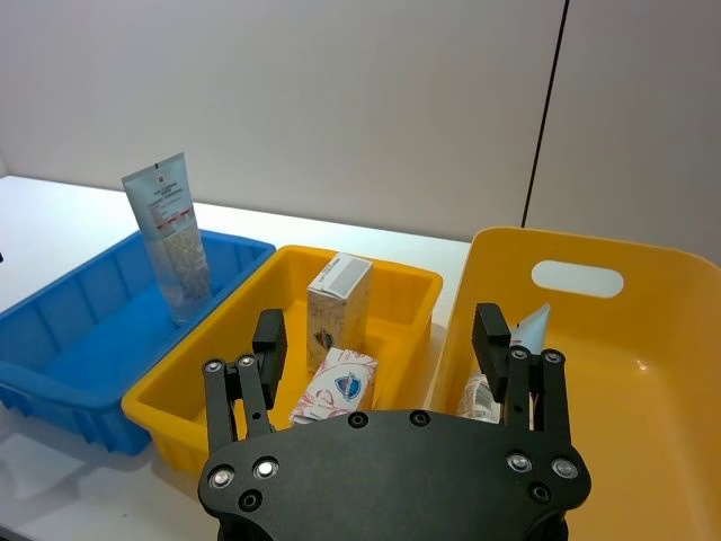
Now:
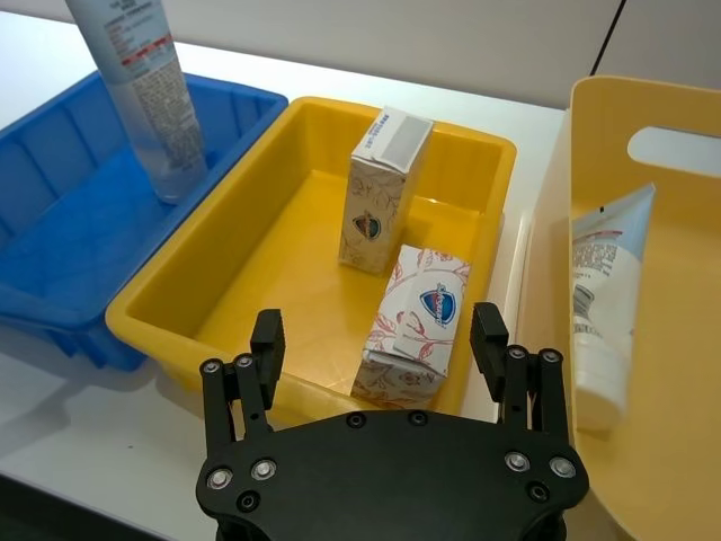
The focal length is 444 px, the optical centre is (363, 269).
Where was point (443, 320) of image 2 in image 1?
[349, 396]
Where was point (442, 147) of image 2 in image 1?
[389, 279]
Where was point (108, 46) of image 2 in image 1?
[149, 217]
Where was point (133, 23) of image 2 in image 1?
[168, 202]
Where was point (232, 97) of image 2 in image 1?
[235, 246]
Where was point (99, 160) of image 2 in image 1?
[132, 293]
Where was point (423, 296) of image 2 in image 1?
[337, 380]
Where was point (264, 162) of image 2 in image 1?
[252, 293]
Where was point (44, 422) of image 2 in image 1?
[61, 495]
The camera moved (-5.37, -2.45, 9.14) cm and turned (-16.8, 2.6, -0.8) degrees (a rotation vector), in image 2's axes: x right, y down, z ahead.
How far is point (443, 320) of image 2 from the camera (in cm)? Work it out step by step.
Match in image 1: (349, 396)
Lens distortion: small
Without the rotation = (349, 396) rotated by (16.8, -2.6, 0.8) degrees = (329, 262)
Disparity in x = 329 - 443 = -114 px
Pixels from centre = 329 - 363 = -34 px
Depth = (focal length * move right - pixels from centre * move ahead) / disparity = (444 * (-5.37) - (-34) * 9.14) / (-114) = (-2384.28 - (-310.76)) / (-114) = -2073.52 / (-114) = 18.2 cm
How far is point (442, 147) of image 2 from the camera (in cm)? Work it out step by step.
Match in image 1: (389, 279)
Lens distortion: small
Without the rotation = (389, 279) rotated by (16.8, -2.6, 0.8) degrees = (370, 146)
Disparity in x = 370 - 442 = -72 px
Pixels from centre = 370 - 363 = 7 px
Depth = (focal length * move right - pixels from centre * move ahead) / disparity = (444 * (-5.37) - 7 * 9.14) / (-72) = (-2384.28 - 63.98) / (-72) = -2448.26 / (-72) = 34.0 cm
